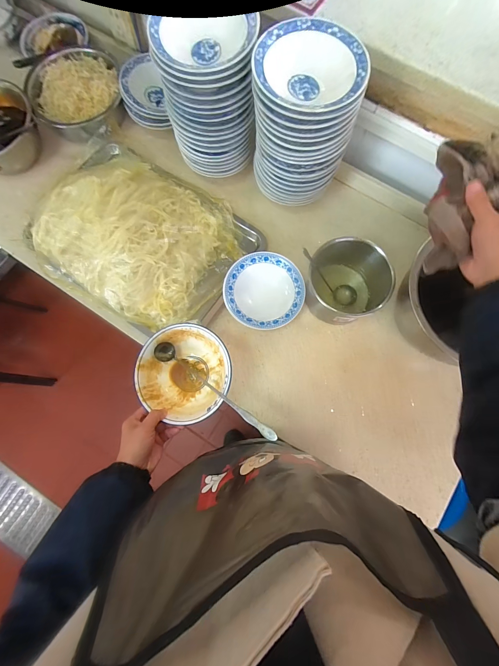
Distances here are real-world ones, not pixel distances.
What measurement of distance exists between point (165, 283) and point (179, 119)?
30.3cm

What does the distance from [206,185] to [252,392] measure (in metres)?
0.501

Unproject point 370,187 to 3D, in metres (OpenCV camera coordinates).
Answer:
(0.279, -0.337, 0.649)

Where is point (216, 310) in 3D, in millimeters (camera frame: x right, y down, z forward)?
(-72, -49, 613)

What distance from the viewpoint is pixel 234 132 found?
0.543 metres

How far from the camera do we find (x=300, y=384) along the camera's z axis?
1.926ft

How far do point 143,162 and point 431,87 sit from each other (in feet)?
1.913

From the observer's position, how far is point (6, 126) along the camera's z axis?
67.7 centimetres

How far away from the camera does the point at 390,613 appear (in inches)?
6.86

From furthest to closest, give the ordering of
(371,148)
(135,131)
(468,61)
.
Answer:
(135,131) → (371,148) → (468,61)

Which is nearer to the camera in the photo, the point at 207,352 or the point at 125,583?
the point at 125,583

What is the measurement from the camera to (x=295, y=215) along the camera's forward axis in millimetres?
675

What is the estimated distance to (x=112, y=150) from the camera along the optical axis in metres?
0.684

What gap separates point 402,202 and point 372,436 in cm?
51.7

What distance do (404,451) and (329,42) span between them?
0.720 m

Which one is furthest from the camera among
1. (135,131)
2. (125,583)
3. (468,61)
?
(135,131)

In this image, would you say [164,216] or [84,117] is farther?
[84,117]

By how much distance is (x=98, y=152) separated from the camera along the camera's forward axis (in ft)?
2.230

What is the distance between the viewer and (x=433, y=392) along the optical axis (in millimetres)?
570

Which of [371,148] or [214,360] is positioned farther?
[371,148]

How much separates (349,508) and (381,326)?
0.450 meters

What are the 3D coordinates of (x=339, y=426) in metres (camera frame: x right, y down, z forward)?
(0.181, 0.188, 0.566)

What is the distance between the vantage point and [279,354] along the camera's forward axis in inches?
23.68
